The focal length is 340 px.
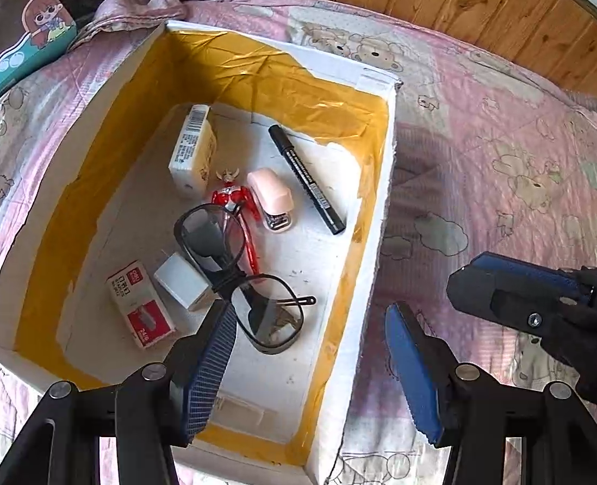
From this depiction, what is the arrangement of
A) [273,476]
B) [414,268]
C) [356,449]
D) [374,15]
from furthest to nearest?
[374,15], [414,268], [356,449], [273,476]

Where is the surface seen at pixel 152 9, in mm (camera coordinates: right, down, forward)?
(-222, -339, 370)

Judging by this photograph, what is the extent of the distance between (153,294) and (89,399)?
0.20m

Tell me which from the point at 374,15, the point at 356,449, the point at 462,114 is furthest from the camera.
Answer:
the point at 374,15

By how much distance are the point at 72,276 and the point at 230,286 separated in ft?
0.47

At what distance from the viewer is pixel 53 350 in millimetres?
213

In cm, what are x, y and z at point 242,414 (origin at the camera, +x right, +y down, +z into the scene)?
(-4.7, 14.4, 25.0)

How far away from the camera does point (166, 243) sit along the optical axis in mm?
293

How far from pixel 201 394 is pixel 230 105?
31.5cm

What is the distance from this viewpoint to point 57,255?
0.21 meters

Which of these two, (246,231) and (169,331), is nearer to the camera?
(169,331)

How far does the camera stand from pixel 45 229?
19.2cm

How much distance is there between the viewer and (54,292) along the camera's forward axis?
0.710ft

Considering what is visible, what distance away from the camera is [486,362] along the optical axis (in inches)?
11.48

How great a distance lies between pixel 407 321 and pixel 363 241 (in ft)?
0.42

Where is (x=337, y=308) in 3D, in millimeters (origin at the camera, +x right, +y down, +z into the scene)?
(31, 52, 259)

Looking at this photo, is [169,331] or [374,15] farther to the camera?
[374,15]

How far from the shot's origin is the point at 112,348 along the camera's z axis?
25.1cm

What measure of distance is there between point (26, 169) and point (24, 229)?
0.21m

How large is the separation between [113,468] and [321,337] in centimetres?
22.9

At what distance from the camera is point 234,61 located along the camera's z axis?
0.895ft

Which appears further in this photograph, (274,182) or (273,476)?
(274,182)

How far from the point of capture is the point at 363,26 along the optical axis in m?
0.45
